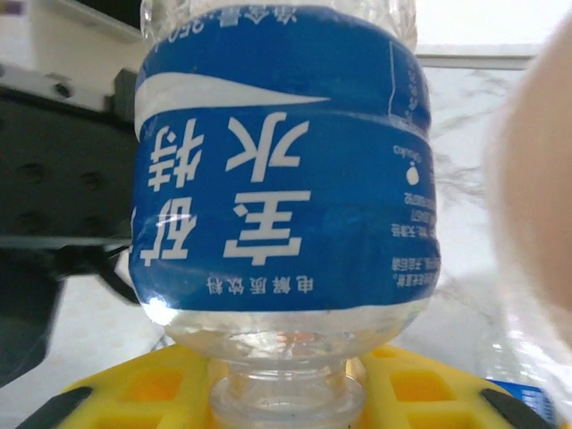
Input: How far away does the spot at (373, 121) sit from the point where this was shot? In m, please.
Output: 0.065 meters.
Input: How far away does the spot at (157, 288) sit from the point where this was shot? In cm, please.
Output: 6.6 centimeters.
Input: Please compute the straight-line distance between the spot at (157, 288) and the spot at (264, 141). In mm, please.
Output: 34 millimeters.
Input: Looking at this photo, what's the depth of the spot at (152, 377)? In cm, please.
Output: 7.1 centimeters.
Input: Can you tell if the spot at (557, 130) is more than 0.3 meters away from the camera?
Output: No.
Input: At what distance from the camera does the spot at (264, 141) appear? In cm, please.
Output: 6.1 centimeters.
